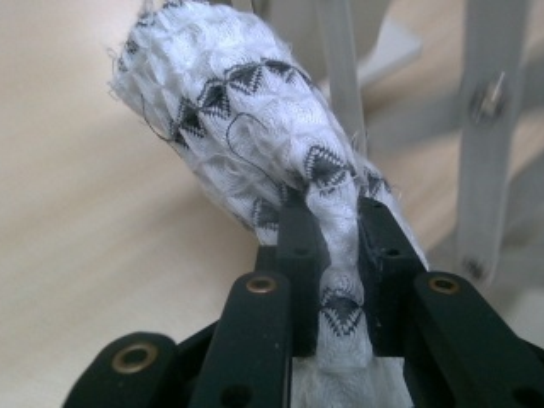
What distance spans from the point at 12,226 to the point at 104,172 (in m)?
0.044

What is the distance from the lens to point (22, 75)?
0.210 metres

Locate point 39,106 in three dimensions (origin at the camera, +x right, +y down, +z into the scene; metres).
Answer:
(-0.122, -0.051, 0.200)

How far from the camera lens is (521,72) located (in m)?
0.085

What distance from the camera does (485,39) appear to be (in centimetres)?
8.6

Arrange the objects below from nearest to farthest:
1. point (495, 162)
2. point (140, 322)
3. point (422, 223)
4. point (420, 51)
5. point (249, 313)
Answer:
1. point (249, 313)
2. point (495, 162)
3. point (140, 322)
4. point (422, 223)
5. point (420, 51)

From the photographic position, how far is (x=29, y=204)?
171mm

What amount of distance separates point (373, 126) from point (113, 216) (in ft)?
0.400

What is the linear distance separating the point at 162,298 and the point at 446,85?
0.218 meters

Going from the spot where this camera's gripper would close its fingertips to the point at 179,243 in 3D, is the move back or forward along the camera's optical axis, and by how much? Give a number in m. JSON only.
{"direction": "forward", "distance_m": 0.055}

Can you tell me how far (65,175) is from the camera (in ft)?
0.593

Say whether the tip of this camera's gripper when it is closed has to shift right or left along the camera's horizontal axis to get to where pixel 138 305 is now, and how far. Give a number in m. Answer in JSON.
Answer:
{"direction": "left", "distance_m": 0.070}

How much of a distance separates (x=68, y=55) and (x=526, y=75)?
0.232 metres

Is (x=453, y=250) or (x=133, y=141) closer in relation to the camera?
(x=453, y=250)

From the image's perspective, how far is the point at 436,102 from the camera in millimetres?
105

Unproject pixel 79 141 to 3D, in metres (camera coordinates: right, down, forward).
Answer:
(-0.097, -0.031, 0.191)

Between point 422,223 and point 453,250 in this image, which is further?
point 422,223

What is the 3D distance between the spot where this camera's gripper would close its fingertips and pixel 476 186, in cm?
4.6

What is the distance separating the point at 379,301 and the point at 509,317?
0.402ft

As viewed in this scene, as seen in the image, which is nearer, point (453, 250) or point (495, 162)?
point (495, 162)

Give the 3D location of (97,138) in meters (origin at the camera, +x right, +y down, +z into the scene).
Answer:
(-0.088, -0.033, 0.193)

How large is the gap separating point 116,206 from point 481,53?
15.6 cm

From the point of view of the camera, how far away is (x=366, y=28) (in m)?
0.192

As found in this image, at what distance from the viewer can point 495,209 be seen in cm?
10.3

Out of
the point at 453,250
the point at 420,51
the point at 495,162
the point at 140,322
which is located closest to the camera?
the point at 495,162

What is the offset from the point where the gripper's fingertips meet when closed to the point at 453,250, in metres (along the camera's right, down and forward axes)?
(0.043, 0.008, 0.006)

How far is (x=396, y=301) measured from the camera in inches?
3.03
